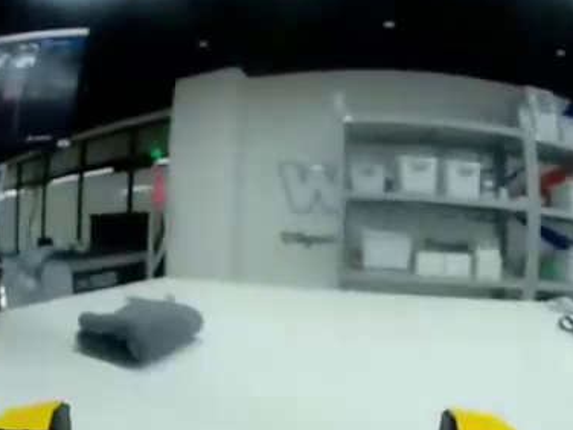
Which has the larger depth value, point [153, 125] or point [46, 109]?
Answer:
Point [153, 125].
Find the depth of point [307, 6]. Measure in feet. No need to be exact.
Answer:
~8 ft.
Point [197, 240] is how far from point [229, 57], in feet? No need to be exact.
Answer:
~6 ft.
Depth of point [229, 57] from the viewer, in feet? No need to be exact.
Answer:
~10 ft.
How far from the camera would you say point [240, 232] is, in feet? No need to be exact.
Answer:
~10 ft.
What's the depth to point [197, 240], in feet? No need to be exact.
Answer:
~10 ft.
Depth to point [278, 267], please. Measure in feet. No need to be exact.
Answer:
~10 ft.
